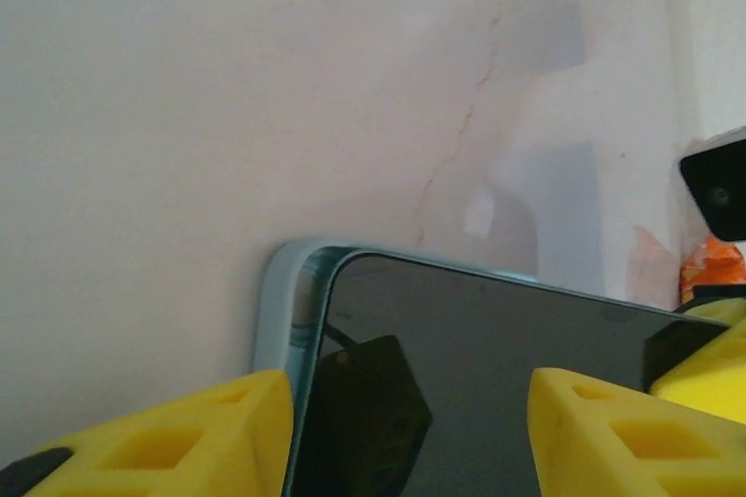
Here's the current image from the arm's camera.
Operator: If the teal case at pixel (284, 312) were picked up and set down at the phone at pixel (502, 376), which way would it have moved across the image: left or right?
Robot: Right.
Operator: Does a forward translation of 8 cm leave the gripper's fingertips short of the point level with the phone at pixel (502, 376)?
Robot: Nope.
